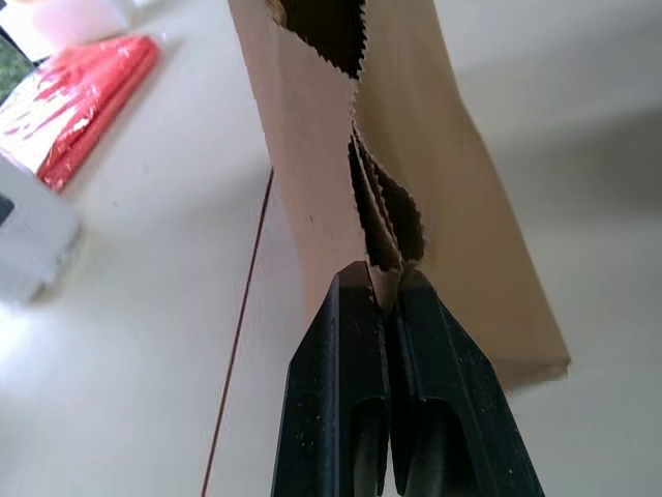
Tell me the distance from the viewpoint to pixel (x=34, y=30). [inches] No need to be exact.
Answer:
19 inches.
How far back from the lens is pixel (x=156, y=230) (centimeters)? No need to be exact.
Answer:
28 centimeters.
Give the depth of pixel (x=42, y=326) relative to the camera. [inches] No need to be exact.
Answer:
11 inches.
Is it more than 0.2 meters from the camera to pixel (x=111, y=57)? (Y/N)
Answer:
Y.
